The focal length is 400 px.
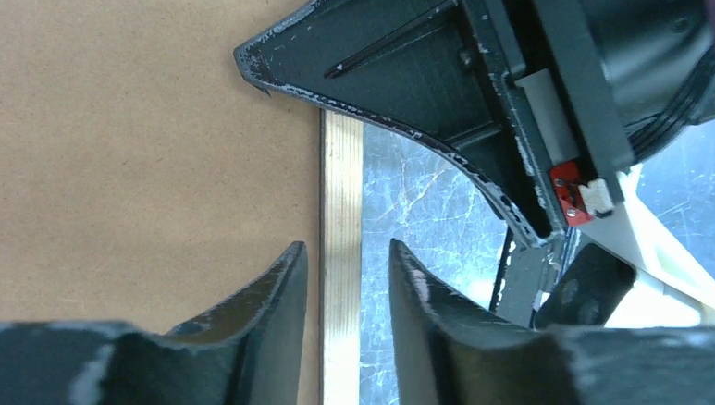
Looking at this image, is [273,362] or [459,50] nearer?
[273,362]

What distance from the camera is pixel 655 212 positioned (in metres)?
0.388

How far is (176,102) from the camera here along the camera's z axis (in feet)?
0.507

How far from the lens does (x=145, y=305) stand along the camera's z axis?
165mm

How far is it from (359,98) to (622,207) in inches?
3.40

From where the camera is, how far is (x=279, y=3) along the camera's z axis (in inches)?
6.54

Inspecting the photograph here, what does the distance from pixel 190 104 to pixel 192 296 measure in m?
0.078

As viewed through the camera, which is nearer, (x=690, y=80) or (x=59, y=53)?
(x=690, y=80)

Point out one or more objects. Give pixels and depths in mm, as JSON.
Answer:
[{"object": "backing board", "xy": [139, 142], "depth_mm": 154}]

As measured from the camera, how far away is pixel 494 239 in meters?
0.334

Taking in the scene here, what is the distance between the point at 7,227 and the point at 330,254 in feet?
0.413

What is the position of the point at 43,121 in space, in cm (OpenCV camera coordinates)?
(-12.1, -3.1, 15.0)

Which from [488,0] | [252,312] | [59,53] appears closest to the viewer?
[252,312]

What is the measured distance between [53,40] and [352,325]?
0.533 ft

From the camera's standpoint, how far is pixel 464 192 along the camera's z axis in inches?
12.53

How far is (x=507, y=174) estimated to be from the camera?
12.3 centimetres

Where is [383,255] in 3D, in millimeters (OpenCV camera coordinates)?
(19, 40, 302)

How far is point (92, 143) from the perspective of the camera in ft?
0.501
